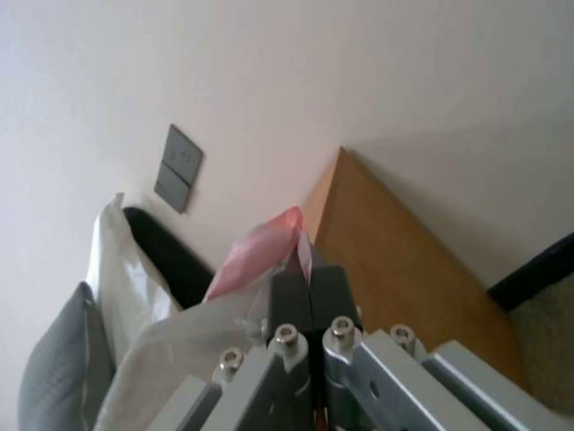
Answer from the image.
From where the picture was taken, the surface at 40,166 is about 88.2 centimetres away.
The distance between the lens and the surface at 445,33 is 43.1 centimetres.
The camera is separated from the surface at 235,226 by 73.3 centimetres.
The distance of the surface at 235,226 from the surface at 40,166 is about 66.4 centimetres.
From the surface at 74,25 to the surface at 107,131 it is 18.5 centimetres.
